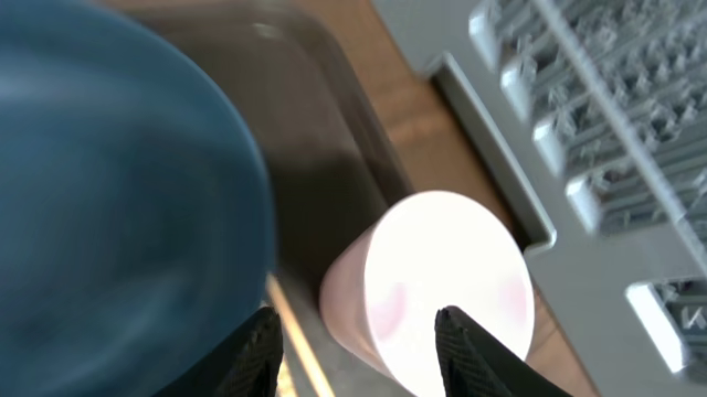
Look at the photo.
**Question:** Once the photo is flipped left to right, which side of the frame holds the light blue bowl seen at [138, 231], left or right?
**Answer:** Right

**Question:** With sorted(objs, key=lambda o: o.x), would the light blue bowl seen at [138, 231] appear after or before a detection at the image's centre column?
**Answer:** Before

